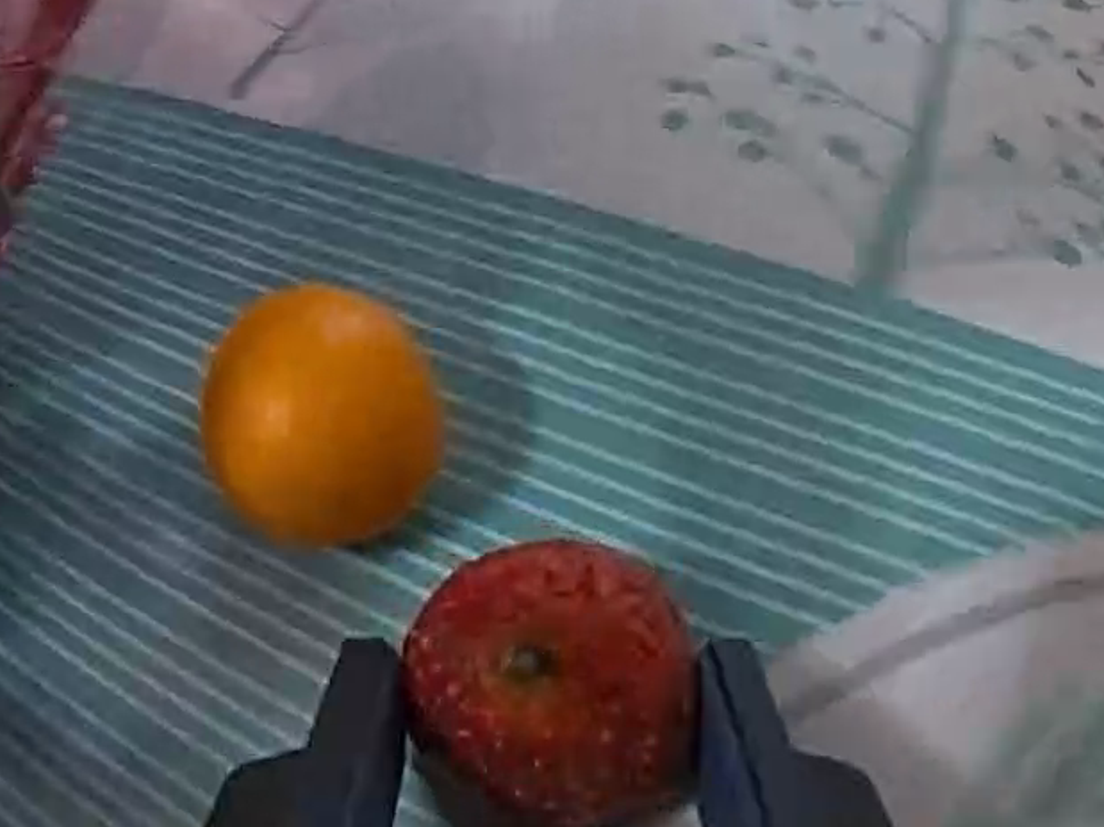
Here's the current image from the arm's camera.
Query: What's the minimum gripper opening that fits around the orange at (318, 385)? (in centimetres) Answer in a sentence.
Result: Side to side, the width of the orange at (318, 385) is about 3.1 cm.
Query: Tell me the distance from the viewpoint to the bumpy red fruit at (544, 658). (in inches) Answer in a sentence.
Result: In camera coordinates, the bumpy red fruit at (544, 658) has a depth of 4.2 in.
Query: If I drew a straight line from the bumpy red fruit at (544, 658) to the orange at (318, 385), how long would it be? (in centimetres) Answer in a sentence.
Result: Going straight from the bumpy red fruit at (544, 658) to the orange at (318, 385) covers 4.6 cm.
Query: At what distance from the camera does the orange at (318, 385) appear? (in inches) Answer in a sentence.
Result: The camera is separated from the orange at (318, 385) by 5.2 in.
